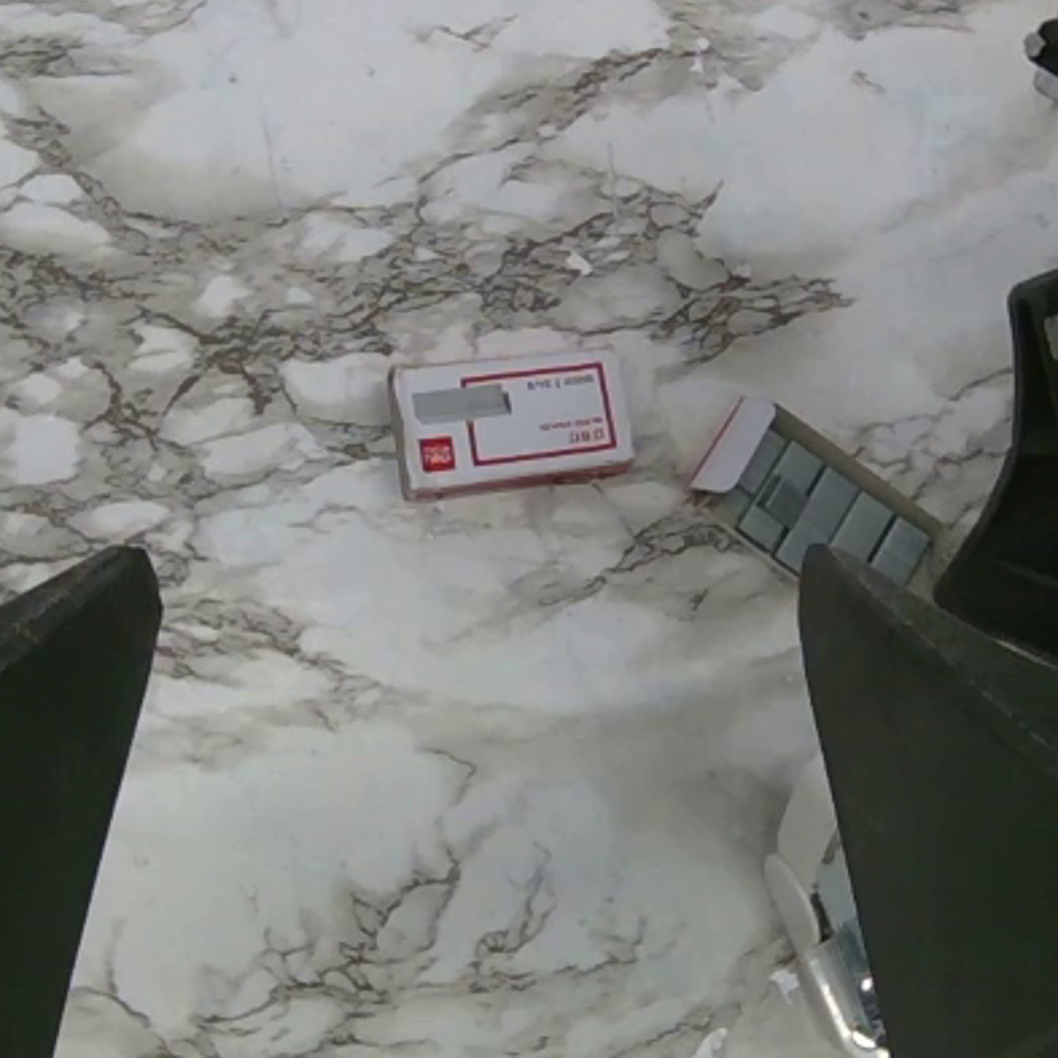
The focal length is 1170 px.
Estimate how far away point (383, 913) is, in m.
0.319
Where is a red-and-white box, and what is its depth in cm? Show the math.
Position in the image: (515, 421)
Edge pixels: (397, 434), (624, 405)
Apparent size = sqrt((624 - 397)^2 + (434 - 405)^2) = 229 px
Real size ≈ 6.8 cm
Depth = focal length * real size / apparent size = 1170 * 6.8 / 229 = 34.7 cm
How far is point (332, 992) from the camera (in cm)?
31.2
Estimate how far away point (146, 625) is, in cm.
14.4
